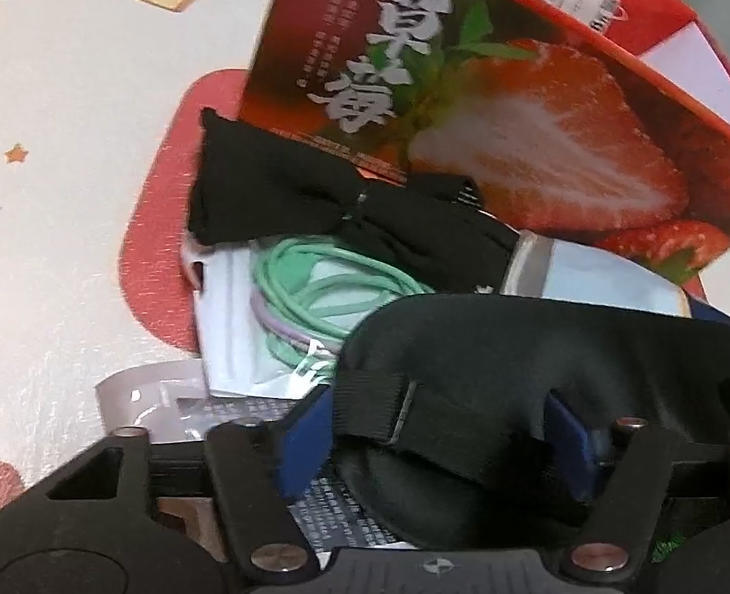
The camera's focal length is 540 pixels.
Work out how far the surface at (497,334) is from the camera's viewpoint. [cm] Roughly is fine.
About 18 cm.
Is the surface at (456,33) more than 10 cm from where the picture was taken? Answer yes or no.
yes
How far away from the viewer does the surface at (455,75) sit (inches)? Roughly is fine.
Depth: 9 in.
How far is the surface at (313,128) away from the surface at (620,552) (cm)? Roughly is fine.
About 25 cm.
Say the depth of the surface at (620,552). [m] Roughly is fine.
It's 0.06 m away.
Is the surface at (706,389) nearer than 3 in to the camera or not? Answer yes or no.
no
